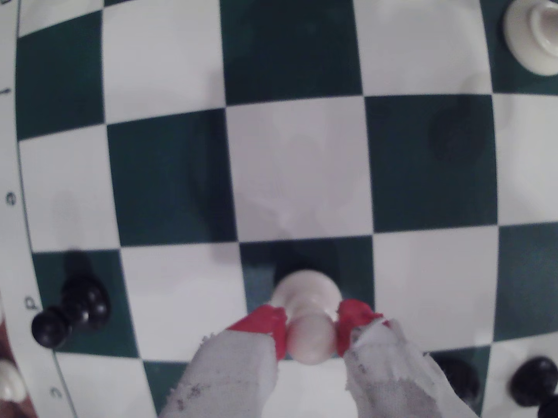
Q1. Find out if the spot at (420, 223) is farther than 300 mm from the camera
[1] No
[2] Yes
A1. 1

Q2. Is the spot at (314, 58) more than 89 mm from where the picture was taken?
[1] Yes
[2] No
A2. 1

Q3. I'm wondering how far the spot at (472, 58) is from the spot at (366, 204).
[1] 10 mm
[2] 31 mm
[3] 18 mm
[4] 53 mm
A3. 4

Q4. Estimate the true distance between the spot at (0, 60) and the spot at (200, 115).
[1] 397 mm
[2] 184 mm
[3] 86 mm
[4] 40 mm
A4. 3

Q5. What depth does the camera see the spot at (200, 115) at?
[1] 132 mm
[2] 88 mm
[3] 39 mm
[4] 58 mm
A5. 1

